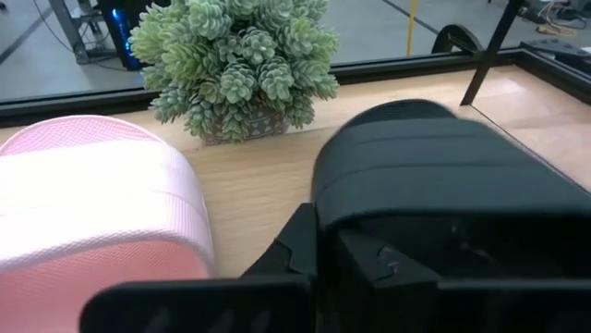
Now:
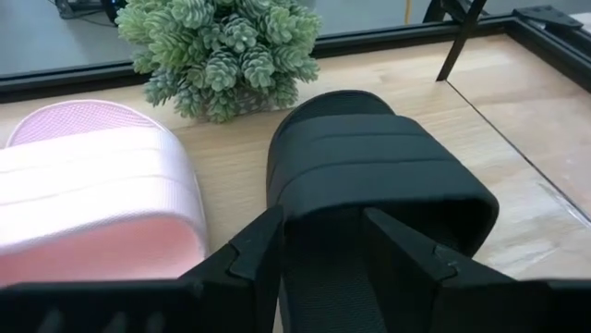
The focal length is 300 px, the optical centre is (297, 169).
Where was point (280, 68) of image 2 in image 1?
[298, 84]
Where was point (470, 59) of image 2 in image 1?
[486, 87]
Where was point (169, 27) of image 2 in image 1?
[184, 37]
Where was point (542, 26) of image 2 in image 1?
[552, 56]
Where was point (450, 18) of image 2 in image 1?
[458, 49]
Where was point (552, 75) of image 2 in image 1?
[571, 102]
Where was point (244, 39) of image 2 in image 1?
[262, 49]
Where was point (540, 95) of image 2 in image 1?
[563, 121]
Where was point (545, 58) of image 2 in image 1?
[560, 86]
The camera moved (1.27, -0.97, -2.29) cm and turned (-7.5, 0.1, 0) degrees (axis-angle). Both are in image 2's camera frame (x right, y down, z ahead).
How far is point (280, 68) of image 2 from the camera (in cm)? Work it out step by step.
In image 1: (298, 84)
Lens distortion: small
Corrected for the turn = (298, 84) rotated by (7.5, -0.1, 0) degrees = (298, 40)
Shift in y = 40 - 68 = -28 px
Pixels from centre = 40 - 169 = -129 px
Depth = (focal length * move down - pixels from centre * move ahead) / shift = (300 * (-0.97) - (-129) * (-2.29)) / (-28) = (-291 - 295.41) / (-28) = -586.41 / (-28) = 20.9 cm
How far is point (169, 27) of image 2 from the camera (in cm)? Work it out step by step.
In image 1: (184, 37)
Lens distortion: small
Corrected for the turn = (184, 37) rotated by (7.5, -0.1, 0) degrees = (175, -13)
Shift in y = -13 - 27 = -40 px
Pixels from centre = -13 - 169 = -182 px
Depth = (focal length * move down - pixels from centre * move ahead) / shift = (300 * (-0.97) - (-182) * (-2.29)) / (-40) = (-291 - 416.78) / (-40) = -707.78 / (-40) = 17.7 cm
